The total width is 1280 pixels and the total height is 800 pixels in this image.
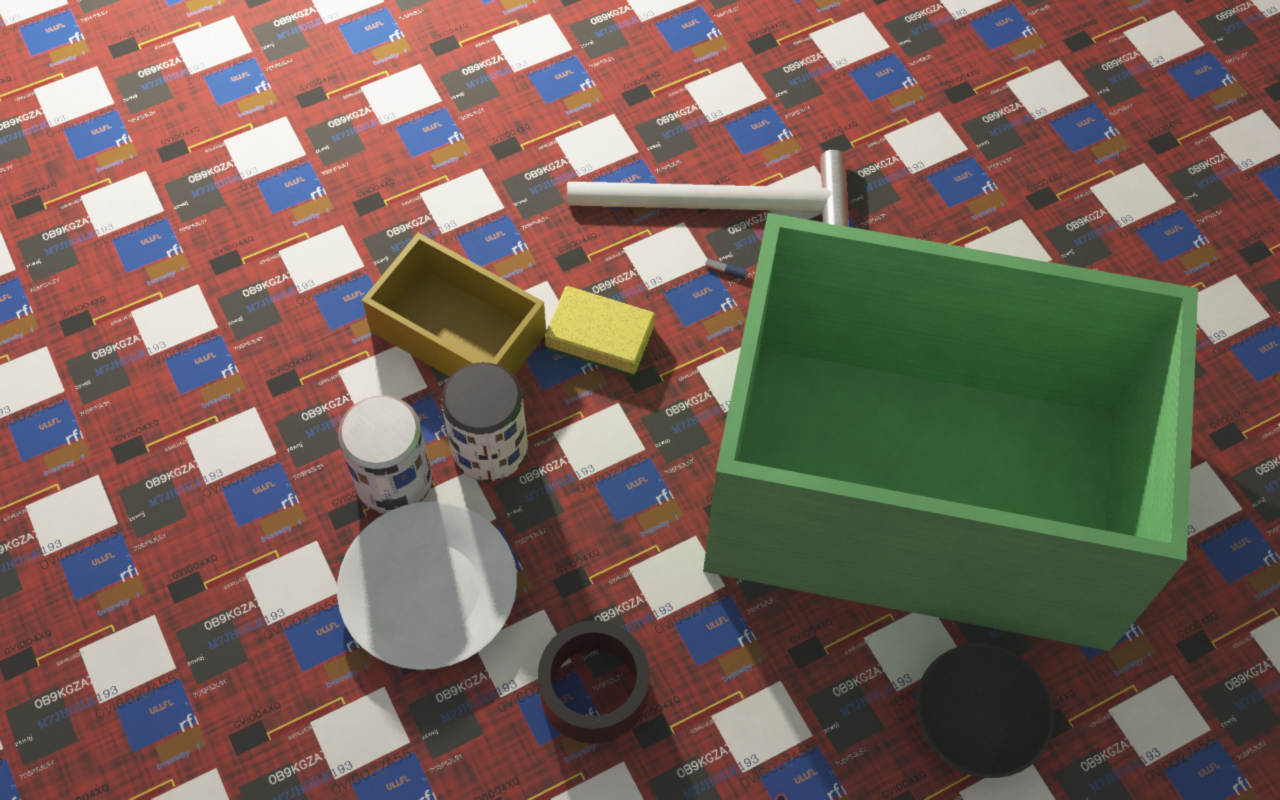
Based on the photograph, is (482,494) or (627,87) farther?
(627,87)

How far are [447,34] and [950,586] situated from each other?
0.851 m

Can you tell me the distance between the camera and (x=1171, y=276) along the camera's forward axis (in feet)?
5.374

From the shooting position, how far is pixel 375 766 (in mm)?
1387

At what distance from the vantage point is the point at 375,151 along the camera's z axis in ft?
5.576

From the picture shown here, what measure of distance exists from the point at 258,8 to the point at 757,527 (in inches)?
34.74

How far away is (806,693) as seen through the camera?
56.04 inches

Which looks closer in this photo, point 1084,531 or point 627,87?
point 1084,531

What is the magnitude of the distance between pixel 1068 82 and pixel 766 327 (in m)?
0.498

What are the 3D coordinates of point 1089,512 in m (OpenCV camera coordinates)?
(0.430, 0.108, 1.508)

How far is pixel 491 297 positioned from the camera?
1589mm

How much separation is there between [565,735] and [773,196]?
605mm

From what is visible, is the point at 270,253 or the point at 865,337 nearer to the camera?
the point at 865,337

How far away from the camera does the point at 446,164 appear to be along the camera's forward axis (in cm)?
169.3

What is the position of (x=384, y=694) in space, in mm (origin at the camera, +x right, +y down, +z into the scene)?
(-230, 265, 1418)

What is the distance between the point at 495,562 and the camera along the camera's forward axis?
1464 mm

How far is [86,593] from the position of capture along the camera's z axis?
145.9 cm
